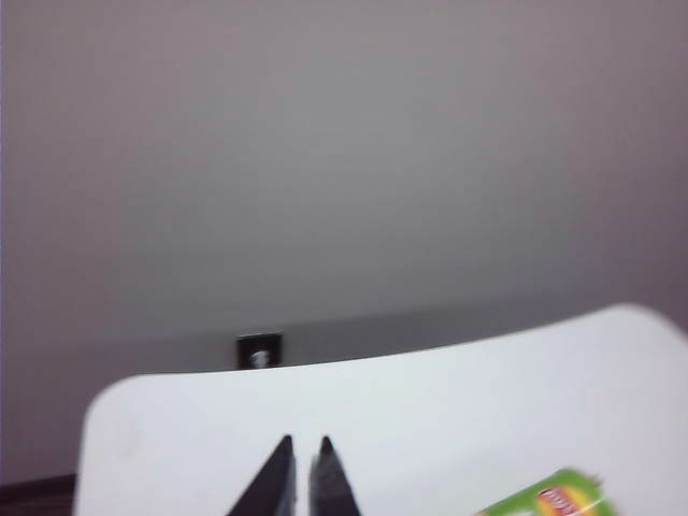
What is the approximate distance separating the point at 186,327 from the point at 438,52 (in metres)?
0.652

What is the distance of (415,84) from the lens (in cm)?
75.0

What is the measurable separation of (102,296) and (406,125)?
58.5cm

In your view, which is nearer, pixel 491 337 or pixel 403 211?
pixel 403 211

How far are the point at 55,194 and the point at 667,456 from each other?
83.0cm

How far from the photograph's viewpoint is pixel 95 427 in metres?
0.466

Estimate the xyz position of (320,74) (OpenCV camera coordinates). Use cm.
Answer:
(-4.7, -26.6, 70.5)

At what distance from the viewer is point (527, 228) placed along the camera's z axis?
1000 mm

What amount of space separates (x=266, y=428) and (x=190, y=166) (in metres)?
0.429

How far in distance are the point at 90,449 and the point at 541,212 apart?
859 millimetres

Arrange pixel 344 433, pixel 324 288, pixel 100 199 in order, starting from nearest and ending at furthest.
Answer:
pixel 344 433 < pixel 100 199 < pixel 324 288

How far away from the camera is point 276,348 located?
1.019m

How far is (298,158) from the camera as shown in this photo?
2.543 ft

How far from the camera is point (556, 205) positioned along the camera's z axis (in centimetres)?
98.1

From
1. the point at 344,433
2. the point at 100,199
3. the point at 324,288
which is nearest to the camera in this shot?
the point at 344,433

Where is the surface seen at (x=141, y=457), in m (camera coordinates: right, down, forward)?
(-0.192, 0.180, 0.445)

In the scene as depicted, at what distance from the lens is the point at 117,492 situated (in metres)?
0.416

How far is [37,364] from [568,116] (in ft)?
3.422

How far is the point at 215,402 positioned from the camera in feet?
1.650

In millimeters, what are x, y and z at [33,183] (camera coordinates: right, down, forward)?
(-449, -107, 690)

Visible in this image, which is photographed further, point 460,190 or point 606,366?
point 460,190

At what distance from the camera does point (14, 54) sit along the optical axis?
1.946 feet

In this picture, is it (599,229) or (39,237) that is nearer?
(39,237)
